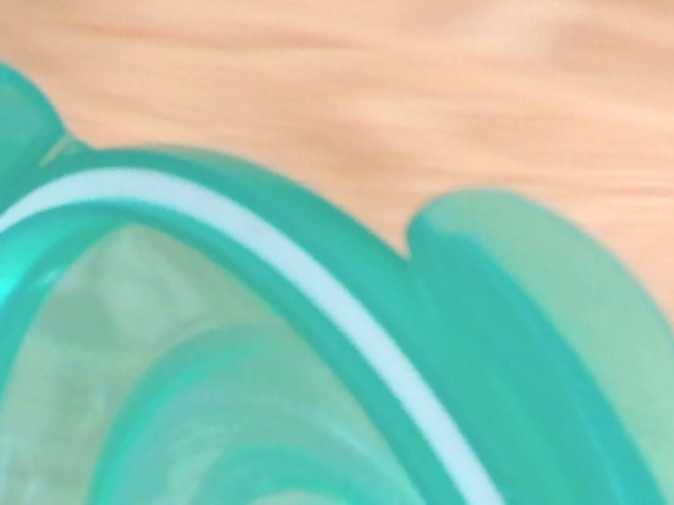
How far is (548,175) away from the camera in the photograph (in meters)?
0.350

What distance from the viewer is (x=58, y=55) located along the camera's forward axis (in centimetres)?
35.5

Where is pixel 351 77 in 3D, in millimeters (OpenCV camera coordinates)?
(3, -42, 351)

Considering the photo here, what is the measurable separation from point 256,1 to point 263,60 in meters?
0.014

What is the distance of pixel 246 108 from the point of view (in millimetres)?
353

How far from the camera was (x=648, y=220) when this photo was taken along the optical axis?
34.9cm

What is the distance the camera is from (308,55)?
35.1 cm

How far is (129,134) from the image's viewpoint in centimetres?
35.5

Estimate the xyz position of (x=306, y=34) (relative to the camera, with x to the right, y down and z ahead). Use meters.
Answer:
(-0.008, -0.053, 0.351)

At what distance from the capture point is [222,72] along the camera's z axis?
353mm

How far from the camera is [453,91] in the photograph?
350 millimetres

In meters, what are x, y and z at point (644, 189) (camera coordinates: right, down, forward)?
(0.073, -0.015, 0.349)

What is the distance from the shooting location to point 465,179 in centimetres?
35.0
